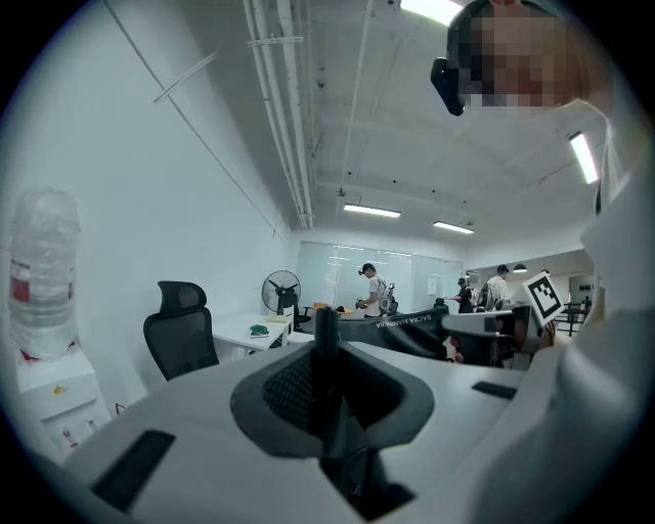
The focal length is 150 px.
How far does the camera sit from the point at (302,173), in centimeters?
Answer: 201.6cm
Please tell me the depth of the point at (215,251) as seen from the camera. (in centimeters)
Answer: 125.5cm
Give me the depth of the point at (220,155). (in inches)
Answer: 41.6in
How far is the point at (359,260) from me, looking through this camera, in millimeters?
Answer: 4158mm
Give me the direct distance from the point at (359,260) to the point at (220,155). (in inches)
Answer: 146.6in
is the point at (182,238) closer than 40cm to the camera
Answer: no
